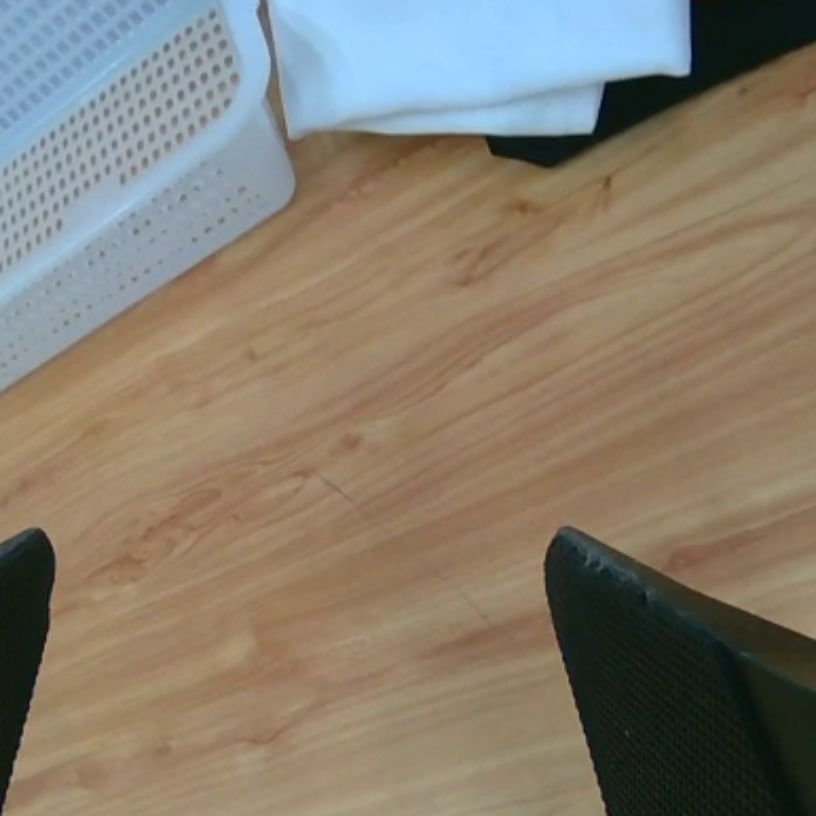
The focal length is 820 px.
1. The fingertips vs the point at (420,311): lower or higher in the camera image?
lower
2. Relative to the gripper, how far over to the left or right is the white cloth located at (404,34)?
1.7 inches right
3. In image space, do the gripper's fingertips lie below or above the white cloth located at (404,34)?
below
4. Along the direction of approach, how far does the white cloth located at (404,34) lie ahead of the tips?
11.0 inches
